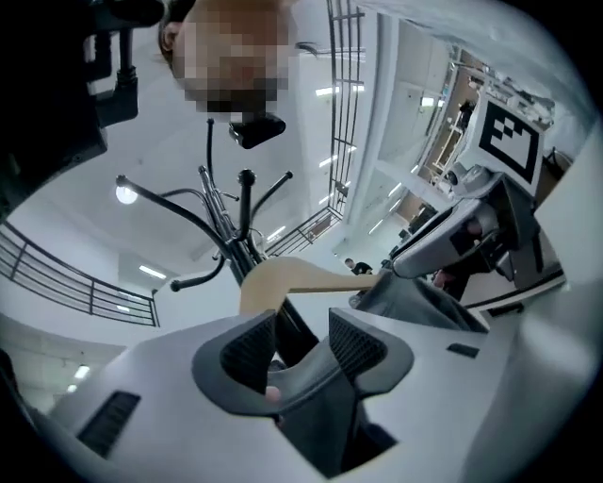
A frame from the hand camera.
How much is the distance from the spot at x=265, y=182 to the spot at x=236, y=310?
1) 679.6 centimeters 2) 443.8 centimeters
2)

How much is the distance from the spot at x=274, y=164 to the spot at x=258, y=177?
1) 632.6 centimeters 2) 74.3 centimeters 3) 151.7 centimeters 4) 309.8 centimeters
2)

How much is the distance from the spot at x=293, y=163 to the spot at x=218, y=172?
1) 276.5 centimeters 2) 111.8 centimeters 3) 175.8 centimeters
1)

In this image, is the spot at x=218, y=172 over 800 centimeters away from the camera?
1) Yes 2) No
2)

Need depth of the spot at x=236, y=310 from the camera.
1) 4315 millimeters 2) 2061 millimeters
2)

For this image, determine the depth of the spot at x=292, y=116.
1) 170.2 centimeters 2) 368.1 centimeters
2)

